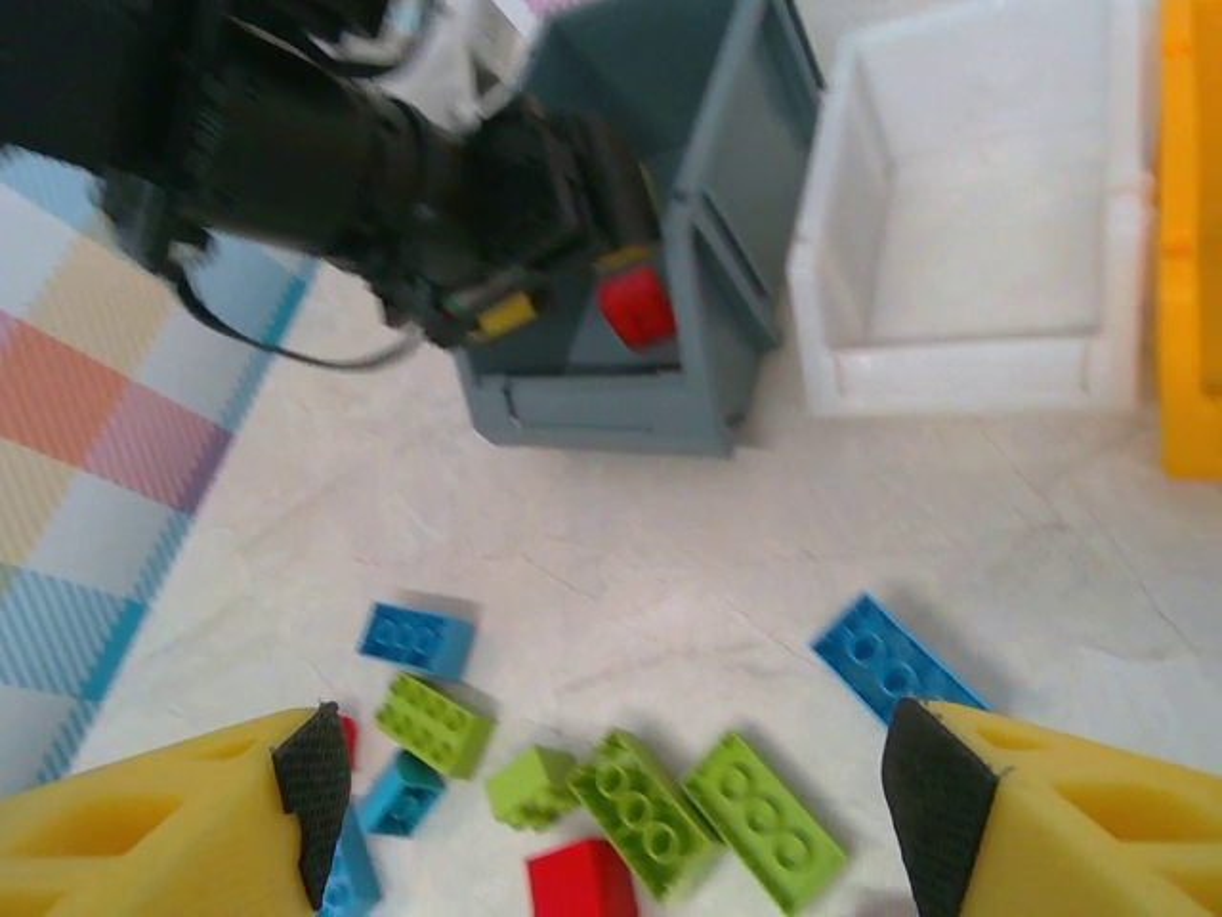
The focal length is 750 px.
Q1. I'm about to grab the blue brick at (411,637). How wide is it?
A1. 3.2 centimetres

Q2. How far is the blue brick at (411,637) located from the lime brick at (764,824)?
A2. 21.2 centimetres

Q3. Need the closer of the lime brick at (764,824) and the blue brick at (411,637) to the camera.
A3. The lime brick

